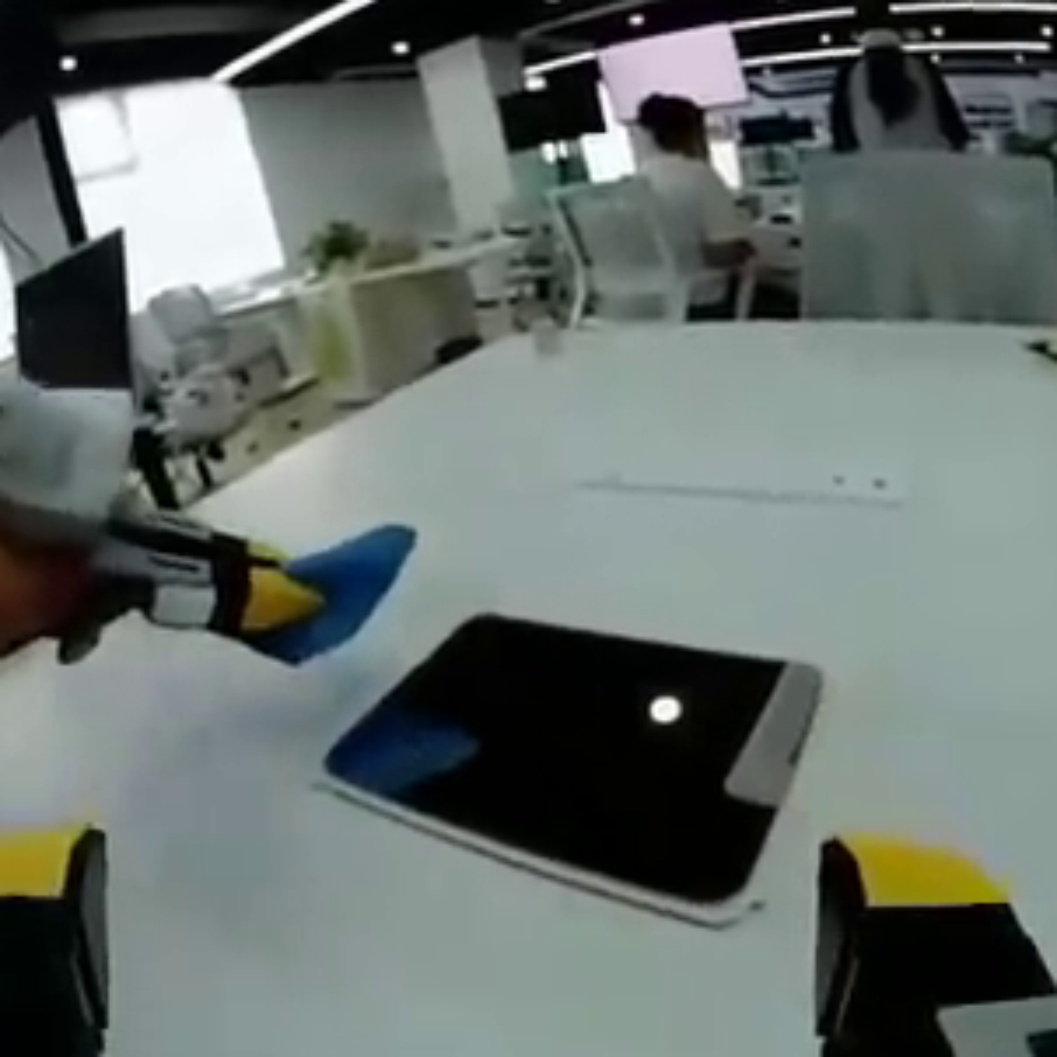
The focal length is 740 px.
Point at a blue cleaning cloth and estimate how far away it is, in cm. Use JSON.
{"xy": [358, 568], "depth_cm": 40.1}
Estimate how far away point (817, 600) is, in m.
0.403
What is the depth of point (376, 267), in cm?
427.5
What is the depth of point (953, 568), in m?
0.384
